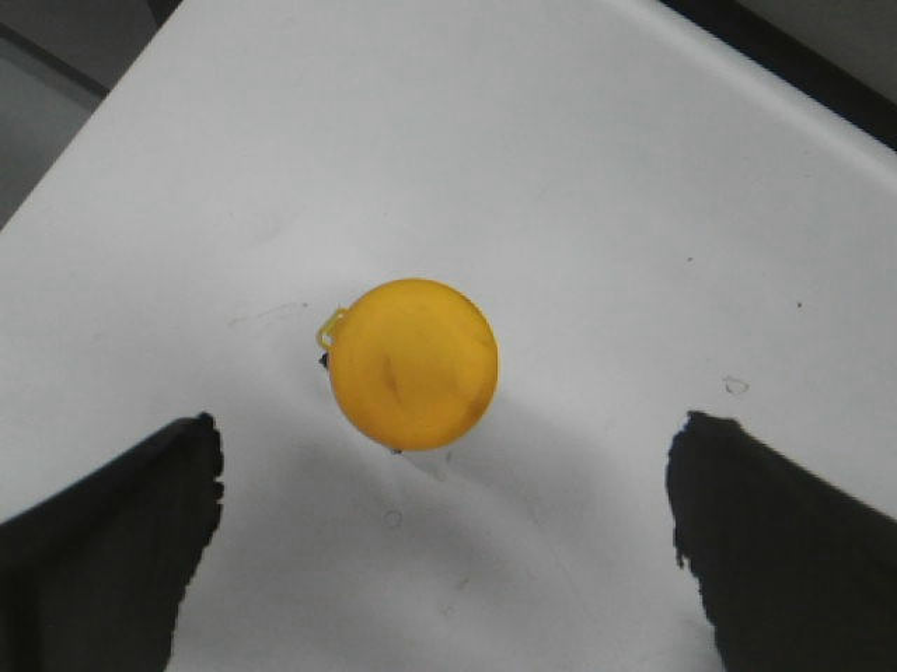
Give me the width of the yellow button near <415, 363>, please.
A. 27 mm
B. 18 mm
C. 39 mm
C
